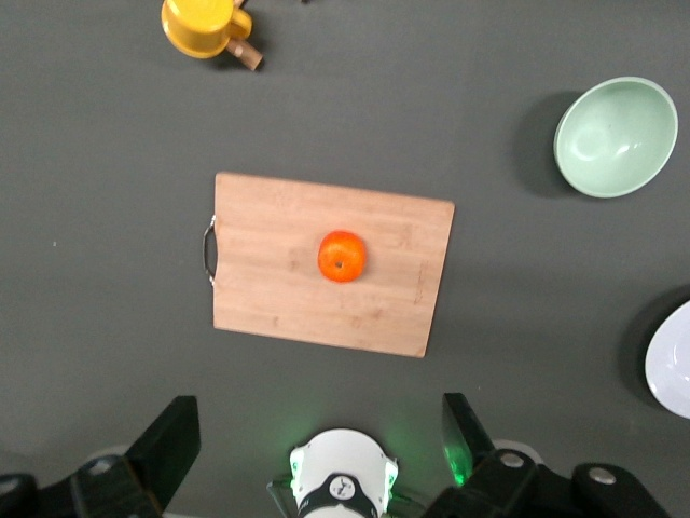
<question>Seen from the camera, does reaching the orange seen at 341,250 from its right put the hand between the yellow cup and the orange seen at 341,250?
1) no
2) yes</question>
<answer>1</answer>
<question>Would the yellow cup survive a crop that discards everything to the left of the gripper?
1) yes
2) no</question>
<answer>2</answer>
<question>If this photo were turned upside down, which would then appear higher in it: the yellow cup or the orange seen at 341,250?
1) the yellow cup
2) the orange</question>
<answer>2</answer>
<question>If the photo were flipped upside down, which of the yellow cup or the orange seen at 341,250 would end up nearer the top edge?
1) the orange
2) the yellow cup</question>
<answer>1</answer>
